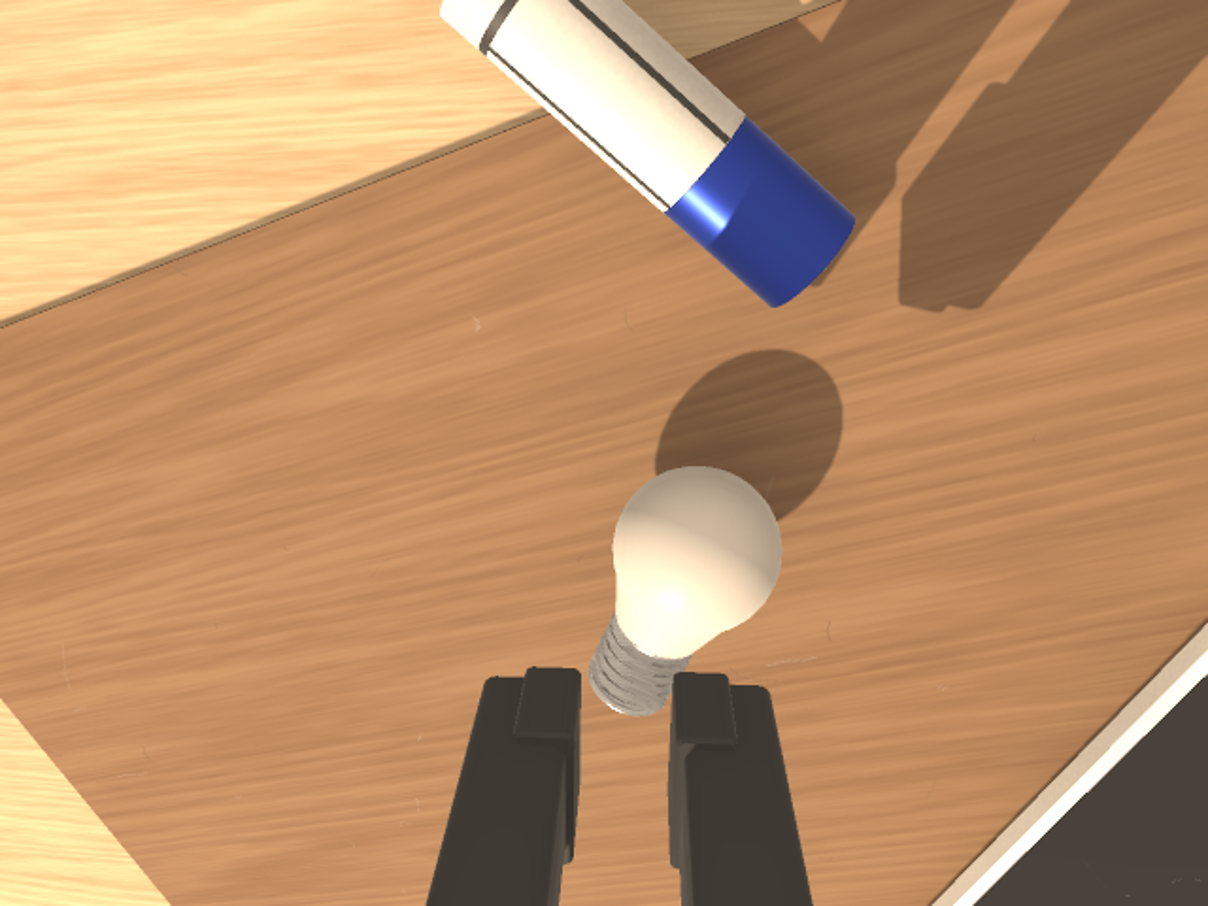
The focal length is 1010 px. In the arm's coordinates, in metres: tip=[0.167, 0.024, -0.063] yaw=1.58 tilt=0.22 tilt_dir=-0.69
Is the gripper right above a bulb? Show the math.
Bulb: at (682, 580)
Where the gripper would land: (655, 599)
Error right in the picture ≈ 0.005 m
Error up in the picture ≈ 0.005 m
Picture right, in the arm's axes = (cos(yaw), sin(yaw)) = (cos(1.58), sin(1.58)) = (-0.009, 1.000)
Picture up, in the arm's axes = (-sin(yaw), cos(yaw)) = (-1.000, -0.009)
Move = error right · picture right + error up · picture up = 0.005 · (-0.009, 1.000) + 0.005 · (-1.000, -0.009) = (-0.005, 0.005) m
Goal = tip + move = (0.167, 0.024) + (-0.005, 0.005) = (0.162, 0.029) m
Length of the move = √((-0.005)² + 0.005²) = 0.007 m
Lined up (within 0.02 m)? 0.007 < 0.02, so yes
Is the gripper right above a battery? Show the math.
Battery: at (665, 134)
Where the gripper would land: (655, 599)
Error right in the picture ≈ -0.002 m
Error up in the picture ≈ 0.073 m
Picture right, in the arm's axes = (cos(yaw), sin(yaw)) = (cos(1.58), sin(1.58)) = (-0.009, 1.000)
Picture up, in the arm's axes = (-sin(yaw), cos(yaw)) = (-1.000, -0.009)
Move = error right · picture right + error up · picture up = -0.002 · (-0.009, 1.000) + 0.073 · (-1.000, -0.009) = (-0.073, -0.003) m
Goal = tip + move = (0.167, 0.024) + (-0.073, -0.003) = (0.094, 0.021) m
Length of the move = √((-0.073)² + (-0.003)²) = 0.073 m
Lined up (within 0.02 m)? 0.073 ≥ 0.02, so no
